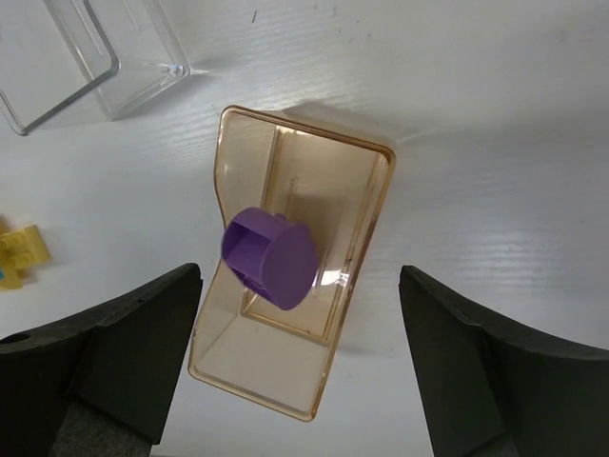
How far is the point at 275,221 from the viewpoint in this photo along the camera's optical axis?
0.184m

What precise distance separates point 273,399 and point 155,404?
117 mm

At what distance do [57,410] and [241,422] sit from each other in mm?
276

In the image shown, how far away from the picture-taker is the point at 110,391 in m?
0.087

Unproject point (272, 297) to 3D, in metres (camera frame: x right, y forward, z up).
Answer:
(-0.021, 0.190, -0.036)

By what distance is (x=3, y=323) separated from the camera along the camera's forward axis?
350 millimetres

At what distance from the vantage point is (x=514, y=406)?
6.4cm

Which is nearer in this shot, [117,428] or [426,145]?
[117,428]

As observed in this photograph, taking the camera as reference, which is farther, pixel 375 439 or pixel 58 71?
pixel 375 439

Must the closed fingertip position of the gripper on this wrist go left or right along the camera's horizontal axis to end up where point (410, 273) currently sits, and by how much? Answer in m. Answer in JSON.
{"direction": "right", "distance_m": 0.041}

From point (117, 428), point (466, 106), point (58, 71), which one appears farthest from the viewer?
point (58, 71)

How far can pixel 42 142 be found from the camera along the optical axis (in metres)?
0.273

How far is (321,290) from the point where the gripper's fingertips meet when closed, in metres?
0.108

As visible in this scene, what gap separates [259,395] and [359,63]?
0.645 feet

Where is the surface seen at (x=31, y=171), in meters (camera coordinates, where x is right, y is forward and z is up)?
(-0.216, 0.284, 0.041)

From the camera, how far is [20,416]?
2.45 inches

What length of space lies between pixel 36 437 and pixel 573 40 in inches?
9.57

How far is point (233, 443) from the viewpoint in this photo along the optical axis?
324 mm

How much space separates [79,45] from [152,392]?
238 mm

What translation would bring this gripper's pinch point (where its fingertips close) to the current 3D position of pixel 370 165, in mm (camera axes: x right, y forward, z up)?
(40, 70, 55)

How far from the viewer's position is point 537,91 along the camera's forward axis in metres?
0.187

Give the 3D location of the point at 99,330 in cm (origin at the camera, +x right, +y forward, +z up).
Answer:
(-4.8, 8.4, -2.4)

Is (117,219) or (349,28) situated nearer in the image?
(349,28)

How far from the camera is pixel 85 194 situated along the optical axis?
0.278m

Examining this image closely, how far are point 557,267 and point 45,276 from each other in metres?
0.384

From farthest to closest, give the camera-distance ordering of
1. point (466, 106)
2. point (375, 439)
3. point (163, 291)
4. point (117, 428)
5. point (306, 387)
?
point (375, 439)
point (306, 387)
point (466, 106)
point (163, 291)
point (117, 428)

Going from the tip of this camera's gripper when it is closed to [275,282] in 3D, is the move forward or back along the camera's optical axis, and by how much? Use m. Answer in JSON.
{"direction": "forward", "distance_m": 0.038}
